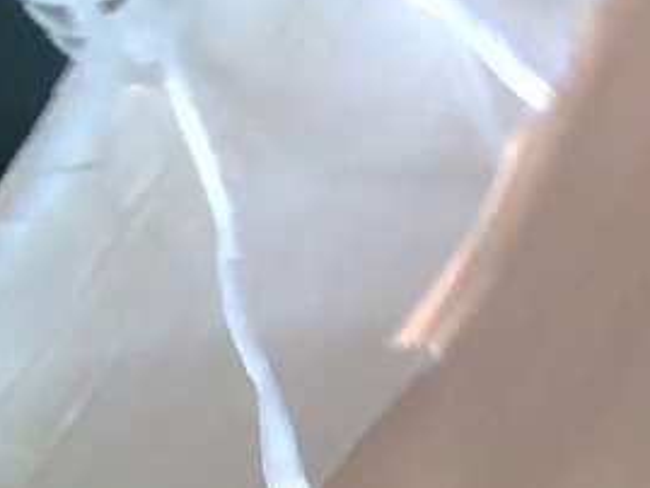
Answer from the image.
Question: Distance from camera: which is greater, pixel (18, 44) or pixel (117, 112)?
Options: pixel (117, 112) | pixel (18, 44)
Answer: pixel (18, 44)

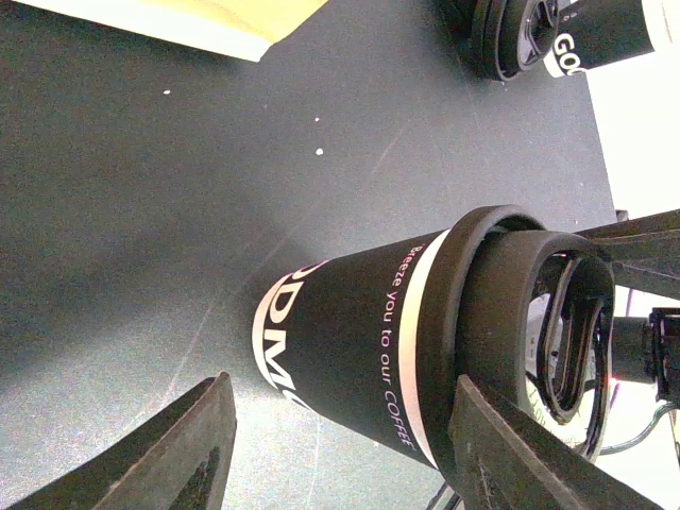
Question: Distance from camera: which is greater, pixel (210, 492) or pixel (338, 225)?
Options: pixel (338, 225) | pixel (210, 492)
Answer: pixel (338, 225)

